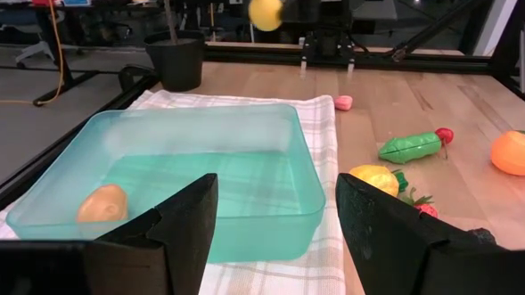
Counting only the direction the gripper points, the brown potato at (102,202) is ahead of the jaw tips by 0.134 m.
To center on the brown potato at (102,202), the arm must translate left.
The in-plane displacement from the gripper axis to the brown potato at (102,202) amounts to 0.150 m left and 0.094 m down.
